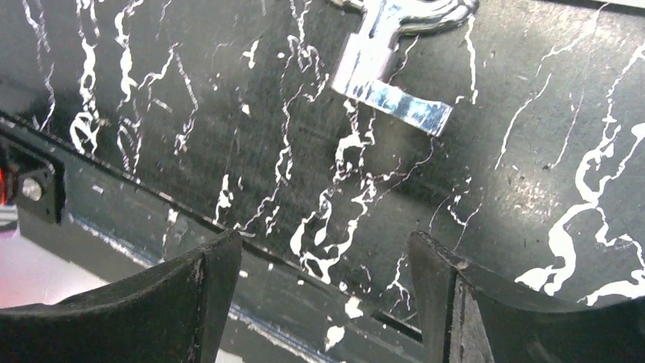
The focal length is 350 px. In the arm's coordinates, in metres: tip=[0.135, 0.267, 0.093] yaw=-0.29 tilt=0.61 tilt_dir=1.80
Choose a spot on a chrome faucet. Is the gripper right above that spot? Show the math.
Chrome faucet: pixel (394, 18)
Going straight down, the gripper lands at: (369, 182)
Error right in the picture ~ 0.013 m
Error up in the picture ~ 0.092 m
Picture right, in the arm's axes = (cos(yaw), sin(yaw)) = (cos(-0.29), sin(-0.29)) = (0.958, -0.286)
Picture up, in the arm's axes = (-sin(yaw), cos(yaw)) = (0.286, 0.958)
Move = error right * picture right + error up * picture up = 0.013 * (0.958, -0.286) + 0.092 * (0.286, 0.958) = (0.039, 0.084) m
Target = tip + move = (0.135, 0.267) + (0.039, 0.084) = (0.174, 0.351) m
Length of the move = sqrt(0.039**2 + 0.084**2) = 0.093 m
Lined up (within 0.02 m)? 0.093 >= 0.02, so no
